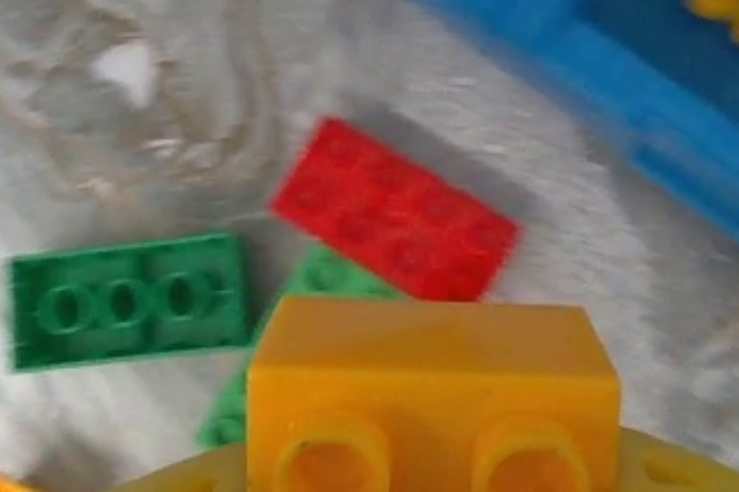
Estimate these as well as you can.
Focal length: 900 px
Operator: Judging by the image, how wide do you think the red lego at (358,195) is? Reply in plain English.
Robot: Around 3.1 cm, I'd say.
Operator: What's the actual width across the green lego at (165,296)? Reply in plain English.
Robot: I'd estimate 3.1 cm.
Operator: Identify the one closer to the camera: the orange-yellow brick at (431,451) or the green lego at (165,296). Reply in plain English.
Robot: That would be the orange-yellow brick.
